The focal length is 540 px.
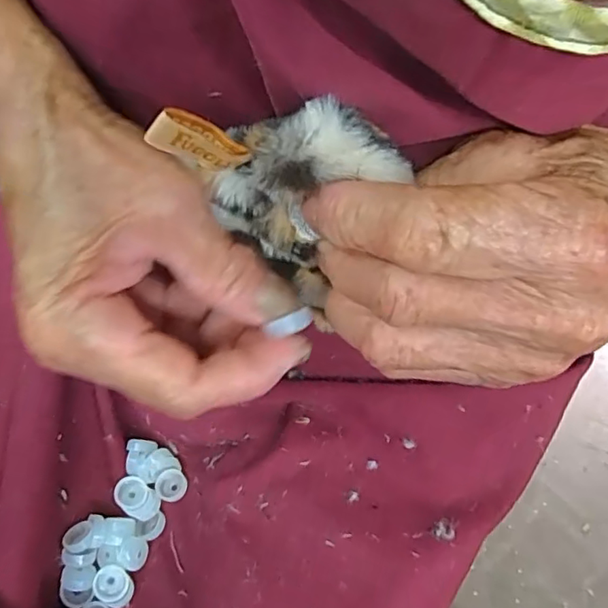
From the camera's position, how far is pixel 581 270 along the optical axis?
138mm

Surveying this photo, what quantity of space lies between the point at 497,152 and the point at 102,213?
0.111 m

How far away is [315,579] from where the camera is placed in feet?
0.721

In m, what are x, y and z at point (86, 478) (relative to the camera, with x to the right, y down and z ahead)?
(-0.114, 0.092, 0.268)

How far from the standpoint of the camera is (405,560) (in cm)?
22.5

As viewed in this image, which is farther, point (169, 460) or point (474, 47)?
point (169, 460)

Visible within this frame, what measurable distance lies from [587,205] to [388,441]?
0.143 metres

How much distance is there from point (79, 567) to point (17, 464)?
61 millimetres

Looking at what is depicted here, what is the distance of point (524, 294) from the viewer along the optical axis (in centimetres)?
14.7

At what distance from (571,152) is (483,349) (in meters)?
0.058

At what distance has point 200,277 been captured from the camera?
0.171m

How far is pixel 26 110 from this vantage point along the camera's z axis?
164mm

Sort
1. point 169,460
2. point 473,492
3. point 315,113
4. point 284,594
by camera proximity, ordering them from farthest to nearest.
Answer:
point 169,460
point 473,492
point 284,594
point 315,113

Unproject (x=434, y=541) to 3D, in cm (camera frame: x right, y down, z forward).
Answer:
(5.5, 10.3, 23.2)

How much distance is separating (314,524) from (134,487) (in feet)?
0.334

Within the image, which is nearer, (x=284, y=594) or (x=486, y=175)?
(x=486, y=175)

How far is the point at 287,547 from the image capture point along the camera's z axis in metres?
0.227

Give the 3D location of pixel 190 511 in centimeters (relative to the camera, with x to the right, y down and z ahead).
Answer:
(-5.8, 10.5, 26.0)

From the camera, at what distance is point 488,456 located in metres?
0.254

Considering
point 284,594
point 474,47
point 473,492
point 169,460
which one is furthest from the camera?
point 169,460

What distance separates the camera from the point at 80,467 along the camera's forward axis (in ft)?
0.878

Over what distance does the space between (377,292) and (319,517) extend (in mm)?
128

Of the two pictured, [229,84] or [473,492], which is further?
[473,492]
